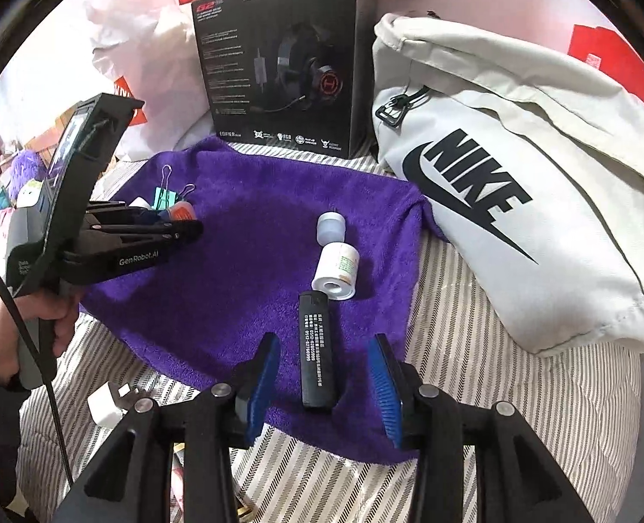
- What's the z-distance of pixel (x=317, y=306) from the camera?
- 17.5 centimeters
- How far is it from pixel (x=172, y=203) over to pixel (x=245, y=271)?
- 12.7 centimeters
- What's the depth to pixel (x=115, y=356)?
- 16.3 centimeters
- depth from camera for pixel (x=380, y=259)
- 20.2 centimeters
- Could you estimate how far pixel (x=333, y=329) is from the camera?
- 17.5 centimeters
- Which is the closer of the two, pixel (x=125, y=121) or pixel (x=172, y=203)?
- pixel (x=125, y=121)
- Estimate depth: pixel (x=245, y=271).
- 20.8 centimeters
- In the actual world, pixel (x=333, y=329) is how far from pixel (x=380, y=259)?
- 6.6 centimeters
